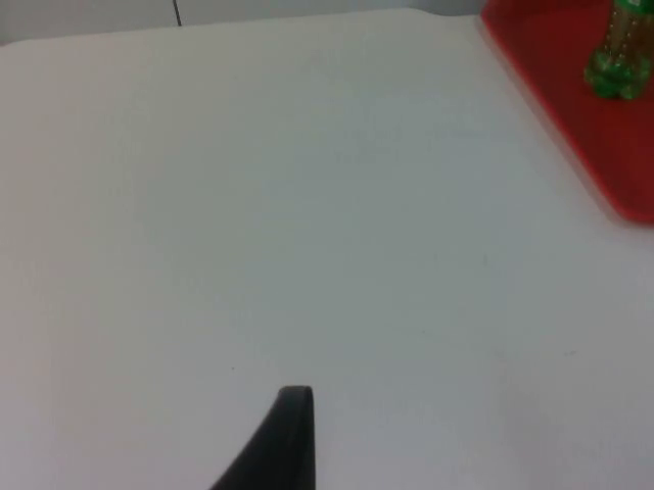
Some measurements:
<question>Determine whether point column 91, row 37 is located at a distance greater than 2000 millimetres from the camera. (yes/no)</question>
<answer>no</answer>
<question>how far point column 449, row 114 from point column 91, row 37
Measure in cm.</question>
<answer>roughly 40.2 centimetres</answer>
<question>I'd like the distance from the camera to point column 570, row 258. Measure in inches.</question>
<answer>roughly 19.3 inches</answer>
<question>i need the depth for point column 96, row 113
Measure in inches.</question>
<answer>roughly 24.0 inches</answer>
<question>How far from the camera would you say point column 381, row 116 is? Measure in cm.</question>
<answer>roughly 60.3 centimetres</answer>
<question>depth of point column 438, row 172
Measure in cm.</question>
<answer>roughly 55.4 centimetres</answer>
